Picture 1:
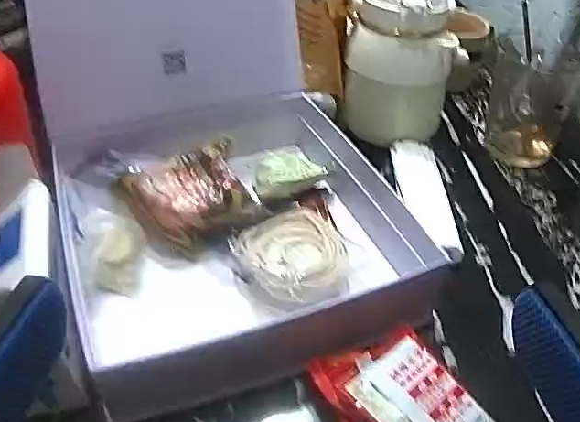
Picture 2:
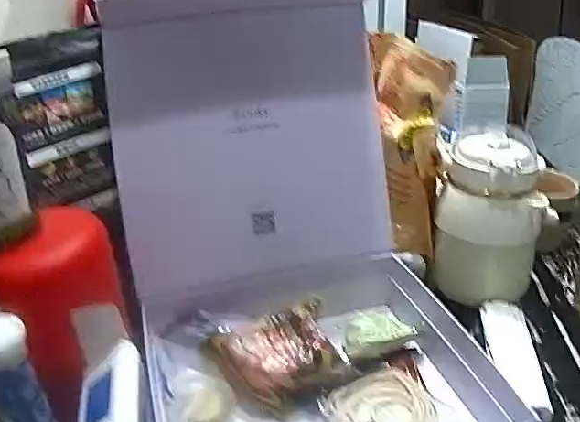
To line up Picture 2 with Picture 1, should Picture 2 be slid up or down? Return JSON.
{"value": "up"}

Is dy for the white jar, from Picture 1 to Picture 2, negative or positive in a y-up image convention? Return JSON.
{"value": "negative"}

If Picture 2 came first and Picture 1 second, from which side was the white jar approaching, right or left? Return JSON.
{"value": "right"}

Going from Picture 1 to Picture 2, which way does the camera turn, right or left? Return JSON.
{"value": "left"}

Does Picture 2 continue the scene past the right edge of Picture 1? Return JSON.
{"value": "no"}

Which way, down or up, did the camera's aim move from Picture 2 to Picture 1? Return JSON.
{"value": "down"}

